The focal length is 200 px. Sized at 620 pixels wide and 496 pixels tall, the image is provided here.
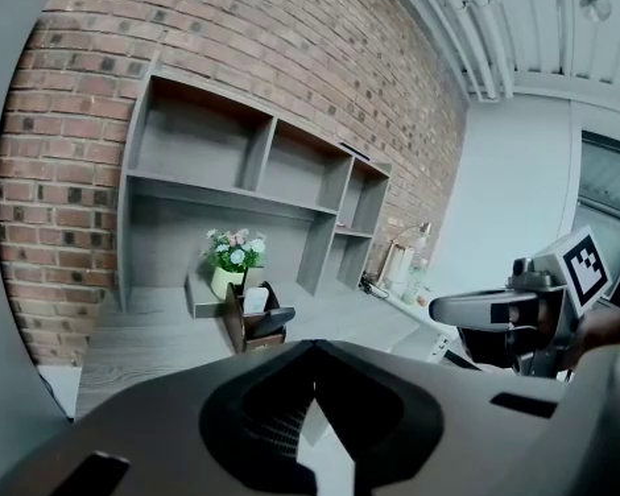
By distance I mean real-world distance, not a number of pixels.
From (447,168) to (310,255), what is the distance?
161.0 cm

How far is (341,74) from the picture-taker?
0.649 m

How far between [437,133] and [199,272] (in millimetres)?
1742

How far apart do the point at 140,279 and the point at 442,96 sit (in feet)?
6.841

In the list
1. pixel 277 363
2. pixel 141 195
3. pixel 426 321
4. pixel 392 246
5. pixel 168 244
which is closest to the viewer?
pixel 277 363

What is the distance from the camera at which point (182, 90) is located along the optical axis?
0.339 m

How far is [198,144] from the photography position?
1.580 ft

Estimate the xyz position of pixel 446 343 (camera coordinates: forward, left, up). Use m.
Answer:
(0.803, -0.663, -0.469)

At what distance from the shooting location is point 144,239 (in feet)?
1.554

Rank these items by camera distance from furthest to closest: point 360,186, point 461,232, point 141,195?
point 461,232 → point 360,186 → point 141,195

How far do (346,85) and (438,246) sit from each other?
1.796 meters

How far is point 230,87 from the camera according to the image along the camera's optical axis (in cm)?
47.1

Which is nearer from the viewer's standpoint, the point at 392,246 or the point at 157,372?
the point at 157,372

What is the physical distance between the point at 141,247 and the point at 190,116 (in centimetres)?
39.2

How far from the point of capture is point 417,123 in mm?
1040

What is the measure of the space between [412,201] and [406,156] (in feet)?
1.081

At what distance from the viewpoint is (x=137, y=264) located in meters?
0.480

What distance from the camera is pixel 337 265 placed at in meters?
0.998

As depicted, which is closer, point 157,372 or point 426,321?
point 157,372

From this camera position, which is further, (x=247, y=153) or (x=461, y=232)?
(x=461, y=232)

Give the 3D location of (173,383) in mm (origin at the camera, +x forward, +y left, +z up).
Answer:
(48, 43, -43)

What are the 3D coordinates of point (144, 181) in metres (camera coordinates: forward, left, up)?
(0.419, 0.432, 0.173)

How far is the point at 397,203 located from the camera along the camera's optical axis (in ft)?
3.829
